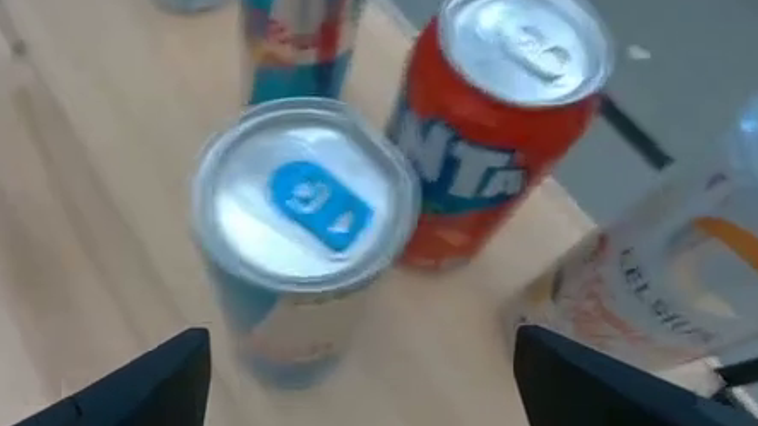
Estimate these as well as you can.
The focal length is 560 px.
[request] With a barrier placed midway between the orange can at (502, 112) and the white can at (734, 266), which side of it in the image, left or right, would the arm reach to grab the orange can at (502, 112)?
[reply] left
[request] If the image were flipped horizontally, which would be further left, the white can at (734, 266) or the orange can at (502, 112)?
[reply] the white can
